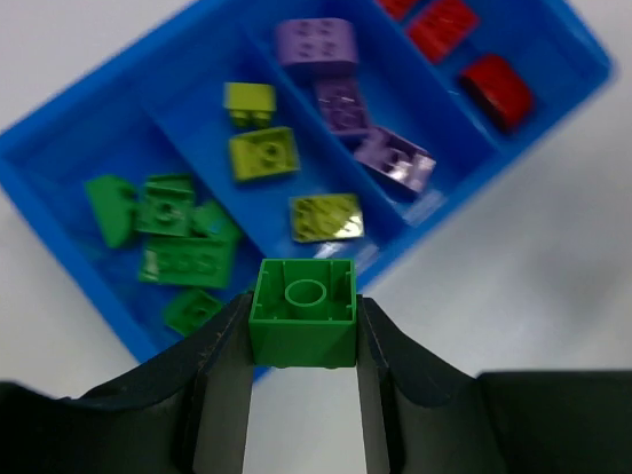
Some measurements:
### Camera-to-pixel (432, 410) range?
0.045 meters

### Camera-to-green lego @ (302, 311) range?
0.138 meters

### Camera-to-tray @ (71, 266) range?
0.249 meters

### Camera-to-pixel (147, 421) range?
0.057 meters

